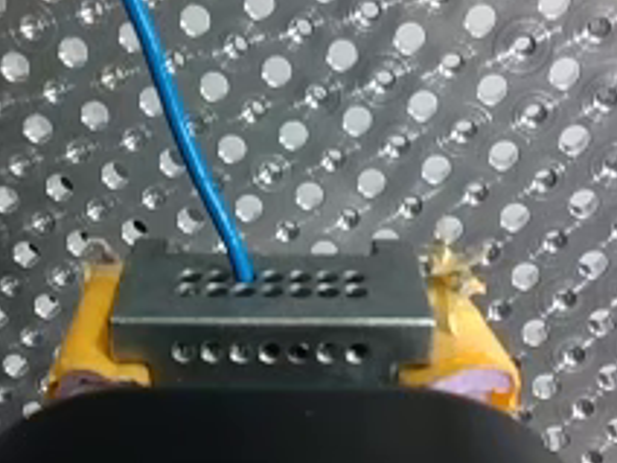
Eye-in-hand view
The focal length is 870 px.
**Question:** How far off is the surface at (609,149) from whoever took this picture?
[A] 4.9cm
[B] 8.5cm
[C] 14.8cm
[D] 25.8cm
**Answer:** D

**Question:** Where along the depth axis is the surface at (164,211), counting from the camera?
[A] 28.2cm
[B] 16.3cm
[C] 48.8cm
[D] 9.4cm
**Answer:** A

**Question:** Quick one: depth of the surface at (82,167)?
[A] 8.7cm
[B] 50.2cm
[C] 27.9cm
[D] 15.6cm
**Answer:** C

